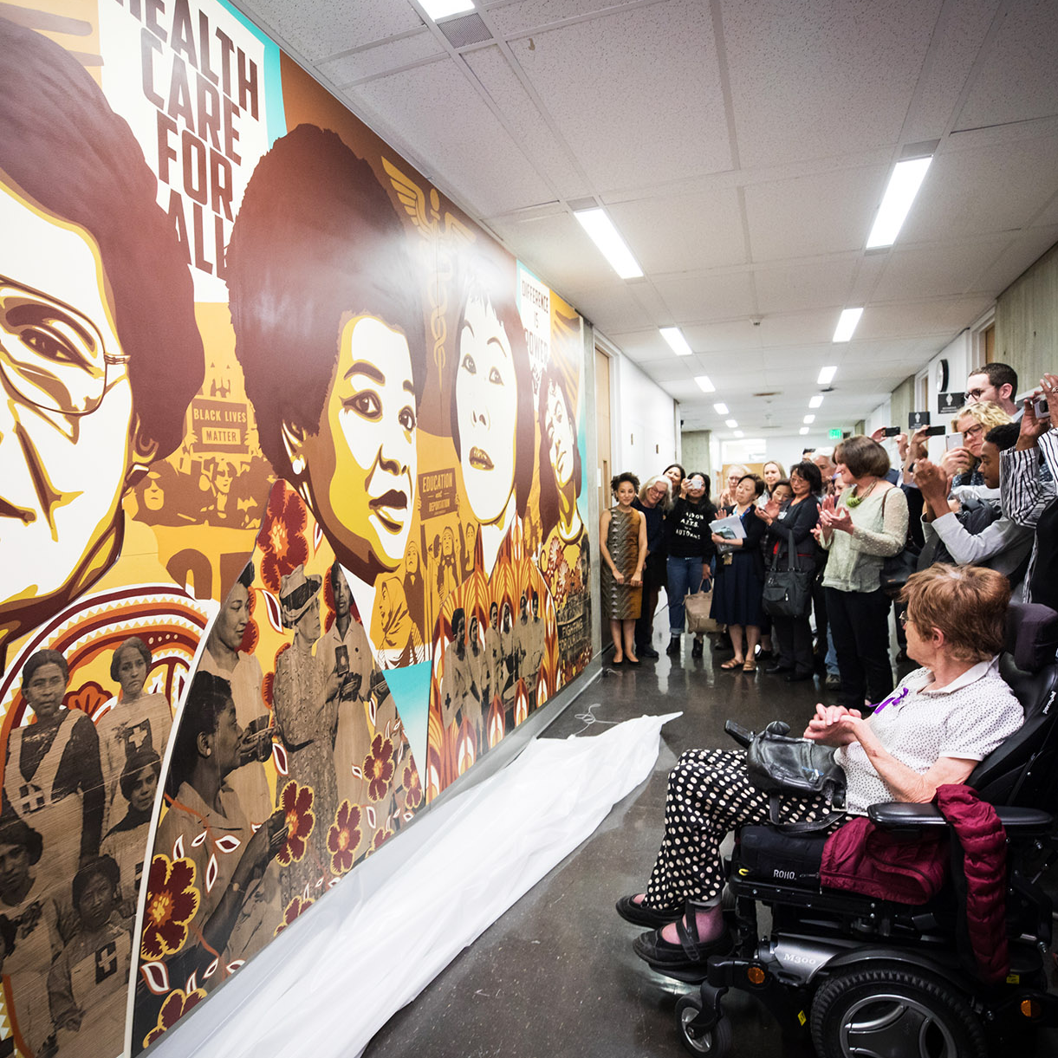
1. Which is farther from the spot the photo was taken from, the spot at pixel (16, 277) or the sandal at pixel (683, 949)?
The sandal at pixel (683, 949).
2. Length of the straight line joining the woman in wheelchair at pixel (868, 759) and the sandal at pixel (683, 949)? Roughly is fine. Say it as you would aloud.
Fifty-six centimetres.
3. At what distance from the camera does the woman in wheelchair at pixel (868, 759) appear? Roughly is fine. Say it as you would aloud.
One hundred fifty-two centimetres.
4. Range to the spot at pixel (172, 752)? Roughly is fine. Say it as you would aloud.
One hundred fifty-one centimetres.
